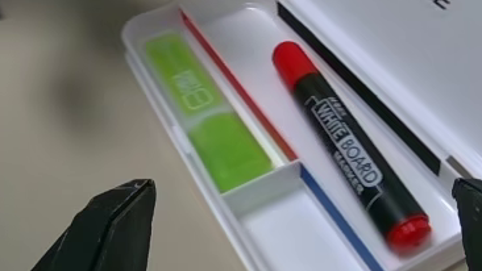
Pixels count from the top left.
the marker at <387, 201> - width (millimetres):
16
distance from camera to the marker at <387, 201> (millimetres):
188
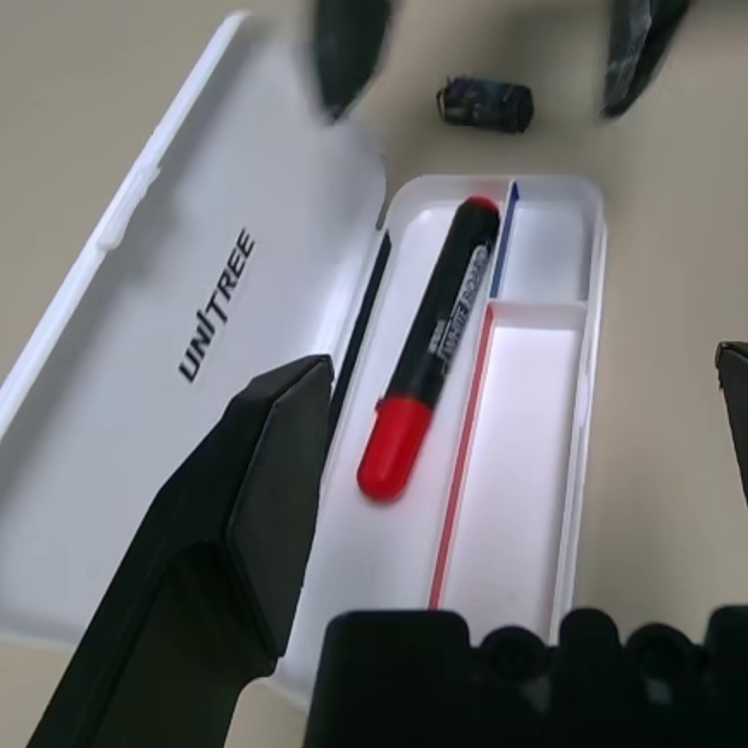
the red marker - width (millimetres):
17
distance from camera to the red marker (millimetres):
222
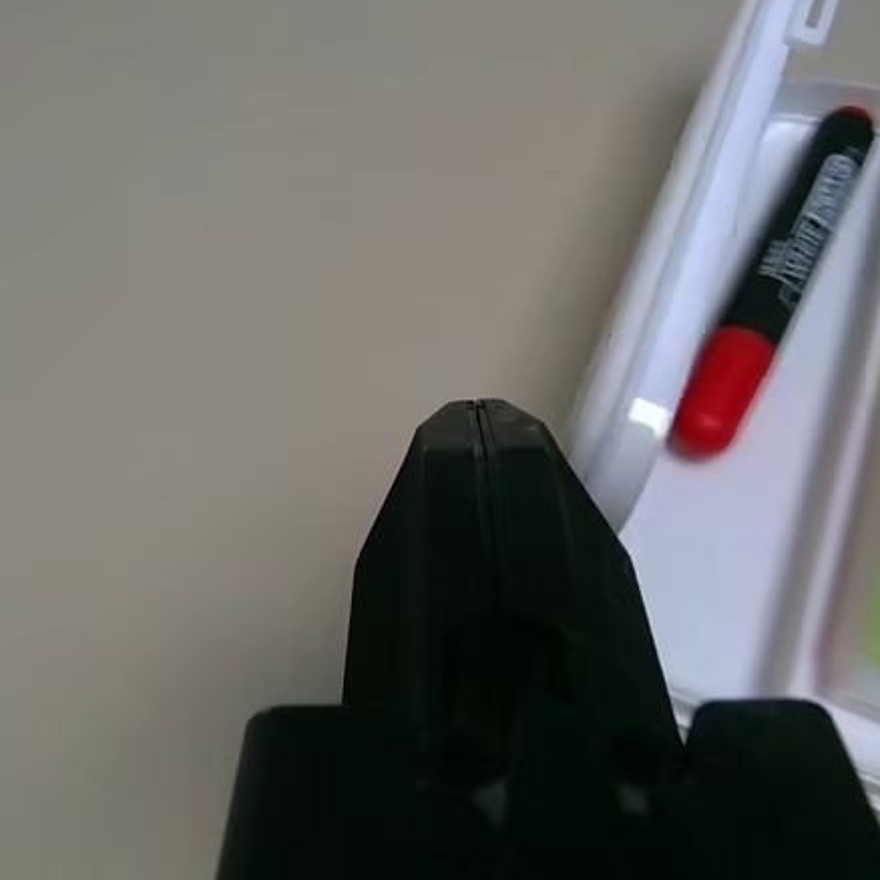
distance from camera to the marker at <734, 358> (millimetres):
195
